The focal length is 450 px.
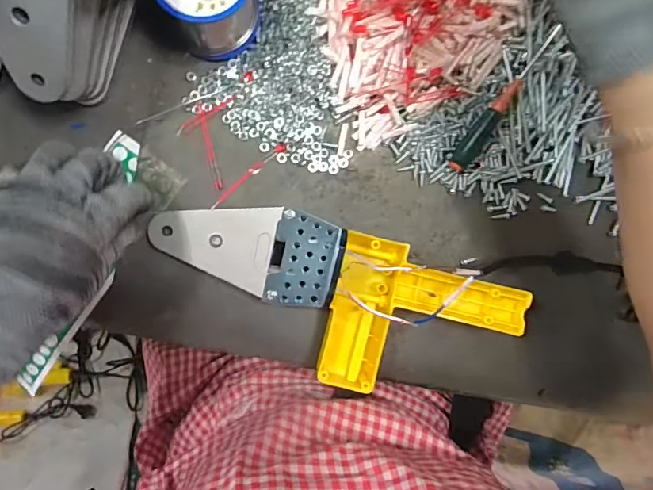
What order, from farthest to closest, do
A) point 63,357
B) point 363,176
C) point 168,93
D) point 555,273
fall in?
point 63,357, point 555,273, point 363,176, point 168,93

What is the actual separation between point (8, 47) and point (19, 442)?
3.634ft

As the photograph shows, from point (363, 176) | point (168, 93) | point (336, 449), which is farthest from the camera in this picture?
point (363, 176)

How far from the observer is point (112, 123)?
32.1cm

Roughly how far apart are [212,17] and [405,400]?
0.357m

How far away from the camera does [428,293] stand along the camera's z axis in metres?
0.354

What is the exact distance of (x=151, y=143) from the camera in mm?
326

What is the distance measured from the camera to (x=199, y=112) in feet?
1.079

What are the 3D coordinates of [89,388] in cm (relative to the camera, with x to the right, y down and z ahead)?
(-56.1, 33.9, 102.7)

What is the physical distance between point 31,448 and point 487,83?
48.48 inches

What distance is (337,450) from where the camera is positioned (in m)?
0.296

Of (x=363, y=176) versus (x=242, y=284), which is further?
(x=363, y=176)

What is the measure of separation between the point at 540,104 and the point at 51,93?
1.141 ft

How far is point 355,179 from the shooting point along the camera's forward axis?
359mm

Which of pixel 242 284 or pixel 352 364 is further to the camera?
pixel 352 364

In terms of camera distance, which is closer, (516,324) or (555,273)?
(516,324)

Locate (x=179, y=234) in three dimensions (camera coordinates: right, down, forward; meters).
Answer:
(-0.108, -0.008, 0.321)

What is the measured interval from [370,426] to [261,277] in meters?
0.142

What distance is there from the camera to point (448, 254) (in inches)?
14.86

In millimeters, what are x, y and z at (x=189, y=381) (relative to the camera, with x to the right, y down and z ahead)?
(-142, 140, 452)

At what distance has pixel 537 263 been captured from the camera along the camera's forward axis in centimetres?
40.1

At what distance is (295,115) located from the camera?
34.0 cm

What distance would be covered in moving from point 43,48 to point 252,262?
0.598 feet
